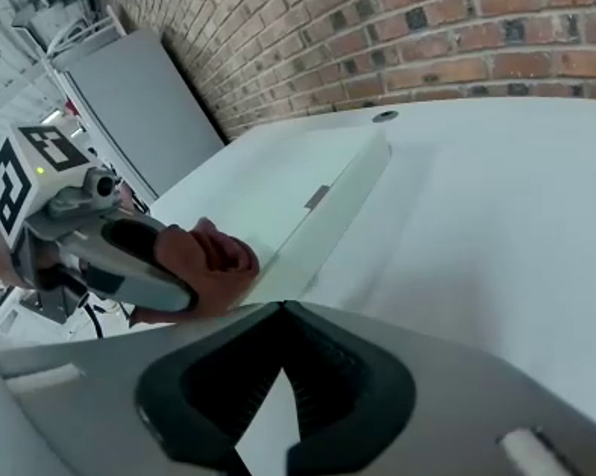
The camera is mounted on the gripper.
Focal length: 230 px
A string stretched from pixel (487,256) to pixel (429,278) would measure 5.5cm.
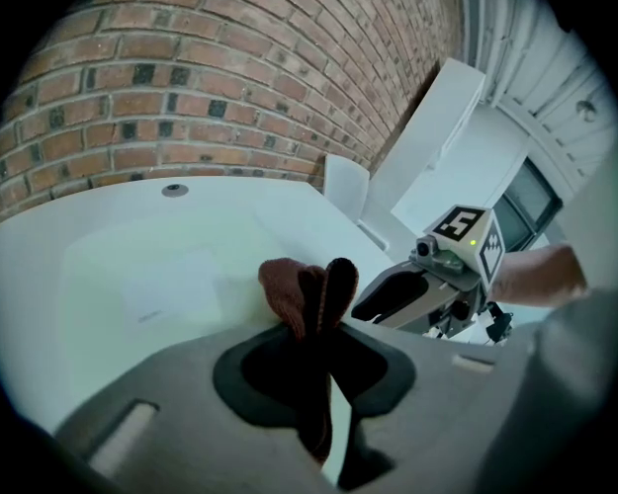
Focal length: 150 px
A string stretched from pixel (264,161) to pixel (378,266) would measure 47.8cm.
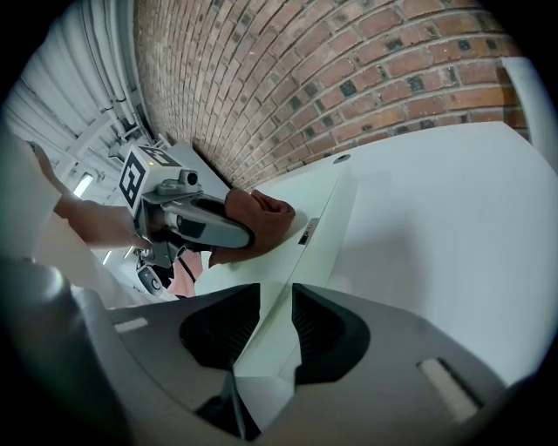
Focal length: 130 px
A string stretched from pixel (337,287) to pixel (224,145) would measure 100.9cm.
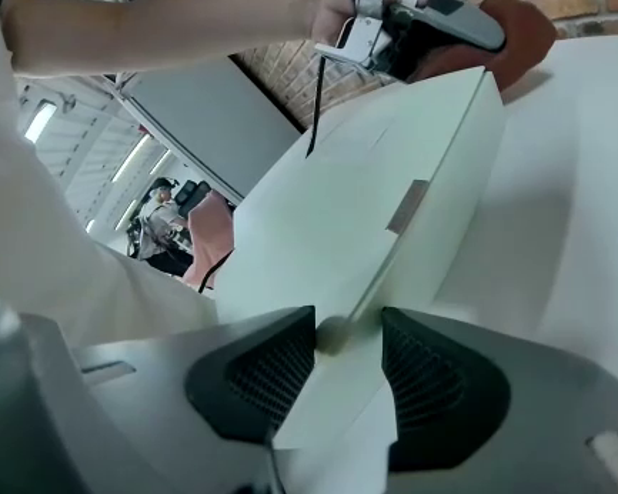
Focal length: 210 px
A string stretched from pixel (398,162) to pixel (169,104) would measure 123.0cm.
